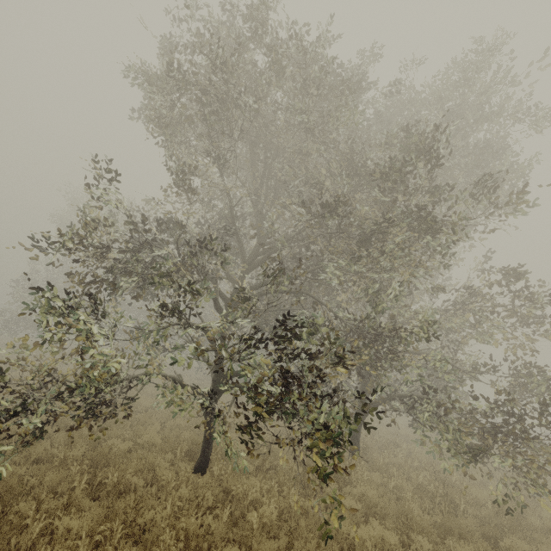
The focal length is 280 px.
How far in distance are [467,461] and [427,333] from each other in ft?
12.8

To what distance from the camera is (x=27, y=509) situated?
4816 millimetres

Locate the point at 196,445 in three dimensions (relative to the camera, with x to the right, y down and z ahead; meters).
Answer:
(-2.73, 5.89, 9.54)

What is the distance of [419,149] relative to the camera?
22.7ft

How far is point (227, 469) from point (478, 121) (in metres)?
14.0

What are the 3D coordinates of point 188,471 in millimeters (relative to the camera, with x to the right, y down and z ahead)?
(-2203, 4988, 7016)

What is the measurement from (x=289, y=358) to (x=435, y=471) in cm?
1008

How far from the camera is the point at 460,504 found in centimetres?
823

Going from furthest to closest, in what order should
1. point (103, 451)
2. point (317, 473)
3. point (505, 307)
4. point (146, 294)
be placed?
point (146, 294), point (505, 307), point (103, 451), point (317, 473)

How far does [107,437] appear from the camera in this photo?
8.87m

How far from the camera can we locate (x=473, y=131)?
9906 mm

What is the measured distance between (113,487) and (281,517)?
147 inches

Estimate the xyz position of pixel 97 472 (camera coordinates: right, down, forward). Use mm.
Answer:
(-4043, 4474, 6266)

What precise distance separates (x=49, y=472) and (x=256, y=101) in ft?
33.2

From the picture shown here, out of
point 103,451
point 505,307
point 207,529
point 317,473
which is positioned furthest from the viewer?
point 505,307

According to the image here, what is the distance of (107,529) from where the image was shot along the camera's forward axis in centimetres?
443

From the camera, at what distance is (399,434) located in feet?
54.1

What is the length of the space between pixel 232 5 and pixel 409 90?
23.9 ft

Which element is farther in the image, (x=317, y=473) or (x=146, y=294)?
(x=146, y=294)

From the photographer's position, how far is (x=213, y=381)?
8469 millimetres

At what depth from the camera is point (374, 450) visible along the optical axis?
12562 mm

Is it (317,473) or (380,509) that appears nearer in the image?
(317,473)

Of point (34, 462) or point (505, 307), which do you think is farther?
point (505, 307)
